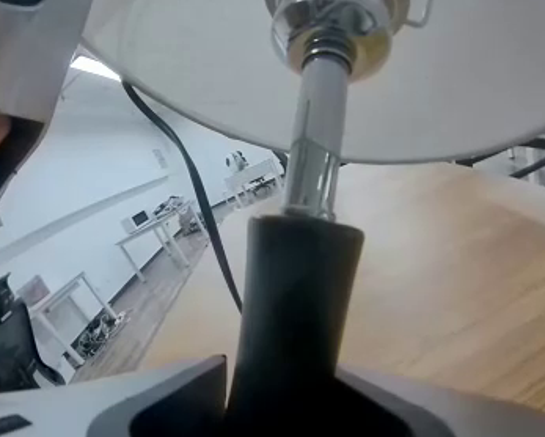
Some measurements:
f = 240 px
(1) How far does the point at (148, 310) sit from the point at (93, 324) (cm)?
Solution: 75.1
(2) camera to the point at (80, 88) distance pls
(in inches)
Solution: 122.1
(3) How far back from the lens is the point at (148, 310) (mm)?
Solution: 2346
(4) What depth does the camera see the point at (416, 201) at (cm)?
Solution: 47.2
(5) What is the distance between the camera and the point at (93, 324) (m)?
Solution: 2.234
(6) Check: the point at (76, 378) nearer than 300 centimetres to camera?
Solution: Yes
